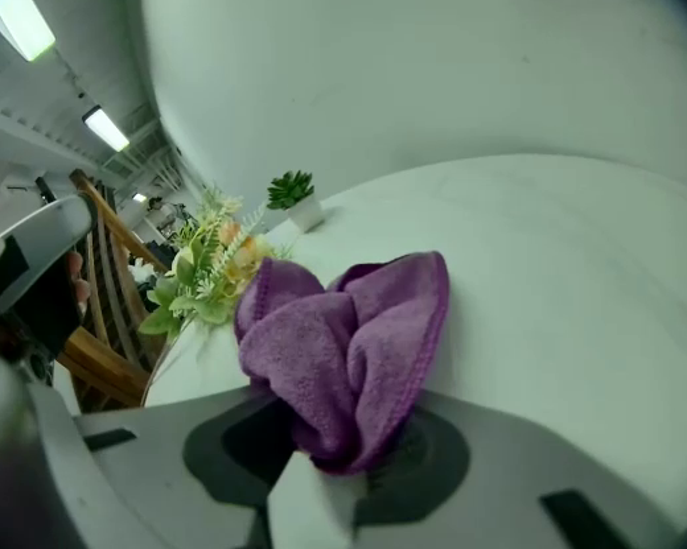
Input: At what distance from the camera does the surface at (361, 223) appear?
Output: It's 9.6 inches away.
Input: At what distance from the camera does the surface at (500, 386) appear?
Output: It's 3.1 inches away.
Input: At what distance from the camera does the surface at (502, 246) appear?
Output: It's 5.2 inches away.
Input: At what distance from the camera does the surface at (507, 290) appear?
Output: It's 4.3 inches away.
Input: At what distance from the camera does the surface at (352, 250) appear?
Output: It's 8.4 inches away.
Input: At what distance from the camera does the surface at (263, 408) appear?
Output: It's 2.6 inches away.
